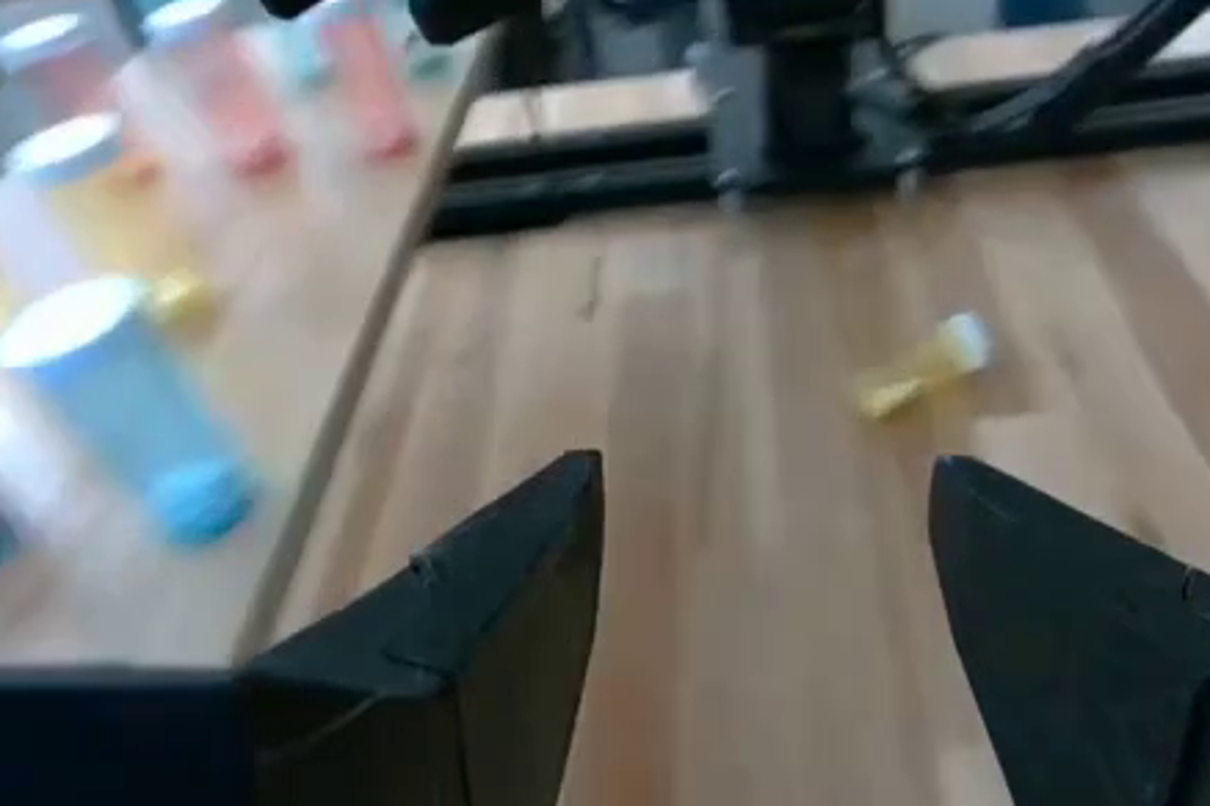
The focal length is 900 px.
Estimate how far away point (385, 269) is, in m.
0.28
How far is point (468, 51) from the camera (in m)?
0.40
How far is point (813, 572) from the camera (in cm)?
34.1
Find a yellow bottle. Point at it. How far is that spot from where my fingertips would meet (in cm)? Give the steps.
Where the fingertips would meet: pixel (784, 497), depth ≈ 11.0 cm
Yellow bottle: pixel (951, 357), depth ≈ 40.6 cm
Ahead = object depth − fingertip depth = 40.6 − 11.0 = 29.6 cm
Right of the fingertips ≈ 10.3 cm
Down from the fingertips ≈ -1.2 cm
Total distance = √(ahead² + right² + down²) = √(29.6² + 10.3² + (-1.2)²) = 31.4 cm
